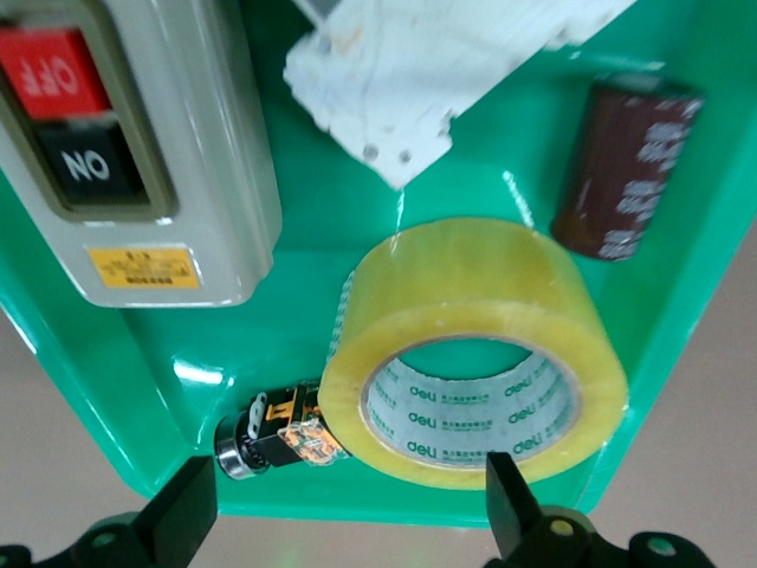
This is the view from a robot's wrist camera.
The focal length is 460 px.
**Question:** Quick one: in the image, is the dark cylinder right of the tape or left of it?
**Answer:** Right

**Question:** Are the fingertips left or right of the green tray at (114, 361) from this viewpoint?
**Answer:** Right

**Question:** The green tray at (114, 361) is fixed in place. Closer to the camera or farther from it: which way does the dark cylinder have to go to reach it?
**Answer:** Farther

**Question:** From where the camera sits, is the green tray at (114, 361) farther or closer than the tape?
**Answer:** Farther

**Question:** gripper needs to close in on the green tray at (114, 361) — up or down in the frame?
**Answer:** Up

